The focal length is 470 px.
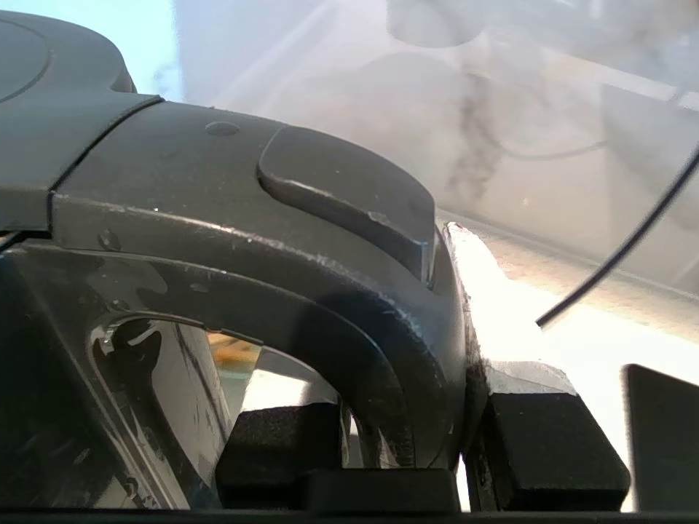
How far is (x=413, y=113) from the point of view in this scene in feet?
1.34

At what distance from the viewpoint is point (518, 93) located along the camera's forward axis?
14.59 inches

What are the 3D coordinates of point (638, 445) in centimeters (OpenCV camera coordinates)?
(23.5, 15.0, 37.8)

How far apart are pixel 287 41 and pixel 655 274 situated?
1.297ft

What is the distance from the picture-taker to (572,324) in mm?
454

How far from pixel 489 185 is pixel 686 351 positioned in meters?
0.26

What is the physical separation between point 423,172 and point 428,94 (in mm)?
74

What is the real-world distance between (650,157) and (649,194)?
0.118 feet

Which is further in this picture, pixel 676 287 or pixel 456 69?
pixel 676 287

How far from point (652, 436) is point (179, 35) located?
0.53m

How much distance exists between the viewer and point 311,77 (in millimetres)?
413

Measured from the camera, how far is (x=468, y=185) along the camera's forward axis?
0.44 meters

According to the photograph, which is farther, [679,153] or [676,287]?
[676,287]

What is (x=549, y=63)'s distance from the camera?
0.35 meters

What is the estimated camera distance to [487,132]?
15.73 inches

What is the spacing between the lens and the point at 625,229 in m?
0.42

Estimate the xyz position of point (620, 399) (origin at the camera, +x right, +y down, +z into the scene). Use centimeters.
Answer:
(23.6, 12.0, 40.5)

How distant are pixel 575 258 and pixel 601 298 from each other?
0.156 feet

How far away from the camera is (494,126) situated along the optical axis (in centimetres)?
39.4

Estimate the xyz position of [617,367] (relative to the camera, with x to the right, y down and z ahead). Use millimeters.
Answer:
(246, 97, 429)

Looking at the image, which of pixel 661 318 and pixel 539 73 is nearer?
pixel 539 73
